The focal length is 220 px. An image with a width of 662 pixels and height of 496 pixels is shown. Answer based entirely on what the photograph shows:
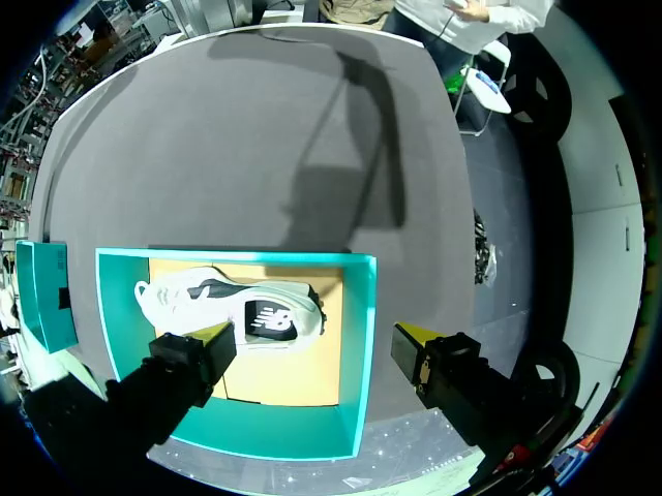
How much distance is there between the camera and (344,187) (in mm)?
355

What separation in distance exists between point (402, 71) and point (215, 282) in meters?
0.598

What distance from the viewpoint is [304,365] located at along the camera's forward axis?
1.094ft

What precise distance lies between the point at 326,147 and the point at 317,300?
0.848 feet

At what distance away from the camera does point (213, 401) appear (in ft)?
0.970

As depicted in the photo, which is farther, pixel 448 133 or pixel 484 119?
pixel 484 119

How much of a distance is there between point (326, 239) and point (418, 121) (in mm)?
320

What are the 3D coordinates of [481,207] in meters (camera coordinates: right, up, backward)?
(1.142, 0.292, -1.269)

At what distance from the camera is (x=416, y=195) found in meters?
0.367

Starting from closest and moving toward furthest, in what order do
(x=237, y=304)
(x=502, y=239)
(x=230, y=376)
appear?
(x=237, y=304) < (x=230, y=376) < (x=502, y=239)

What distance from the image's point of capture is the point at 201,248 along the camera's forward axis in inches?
12.92

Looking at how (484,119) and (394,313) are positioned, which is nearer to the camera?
(394,313)

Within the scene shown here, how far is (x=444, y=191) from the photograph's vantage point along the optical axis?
37.4 cm

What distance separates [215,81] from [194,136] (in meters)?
0.157

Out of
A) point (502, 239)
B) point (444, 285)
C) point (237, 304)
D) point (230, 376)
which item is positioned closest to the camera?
point (237, 304)

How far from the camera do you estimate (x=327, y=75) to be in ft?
1.180

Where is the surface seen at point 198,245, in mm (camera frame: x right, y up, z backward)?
(-213, 3, -328)

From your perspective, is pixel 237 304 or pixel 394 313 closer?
pixel 237 304

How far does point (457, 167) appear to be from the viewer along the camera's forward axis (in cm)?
38.1

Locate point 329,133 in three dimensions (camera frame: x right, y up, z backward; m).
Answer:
(0.010, 0.204, -0.355)

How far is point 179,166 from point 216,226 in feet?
0.495

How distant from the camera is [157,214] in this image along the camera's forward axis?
0.321 m

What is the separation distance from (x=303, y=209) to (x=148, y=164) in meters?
0.348
